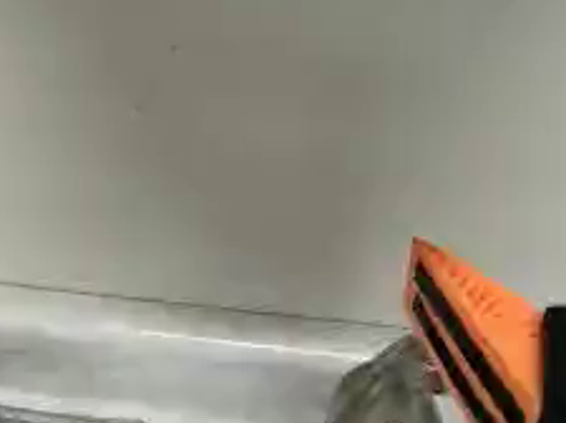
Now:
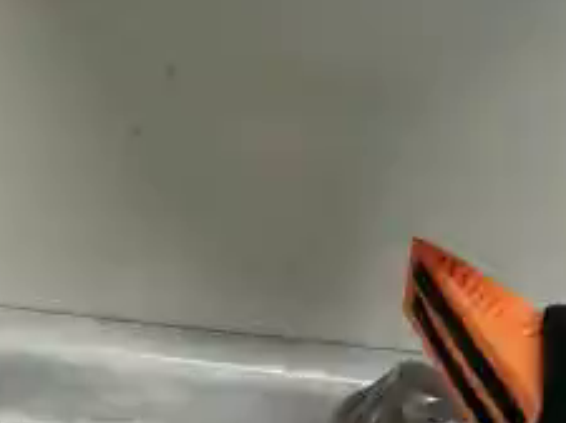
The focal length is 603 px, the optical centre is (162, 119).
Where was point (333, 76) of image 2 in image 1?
[337, 51]
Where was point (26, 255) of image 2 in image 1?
[28, 233]
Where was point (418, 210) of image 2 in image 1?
[421, 186]
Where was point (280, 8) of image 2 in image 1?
out of view
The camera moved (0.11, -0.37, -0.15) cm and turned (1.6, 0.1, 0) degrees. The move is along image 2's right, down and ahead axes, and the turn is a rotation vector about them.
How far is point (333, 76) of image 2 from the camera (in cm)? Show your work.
In image 1: (337, 51)
Lens distortion: small
With the camera's turn undone = (337, 51) rotated by (-1.6, -0.1, 0) degrees = (335, 68)
Disparity in y = 68 - 76 = -8 px, too small to triangulate
Estimated depth ≈ 27.0 cm
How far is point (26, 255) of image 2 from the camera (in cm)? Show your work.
In image 1: (28, 233)
Lens distortion: small
With the camera's turn undone = (28, 233) rotated by (-1.6, -0.1, 0) degrees = (26, 251)
Disparity in y = 251 - 255 = -4 px, too small to triangulate
Estimated depth ≈ 39.3 cm
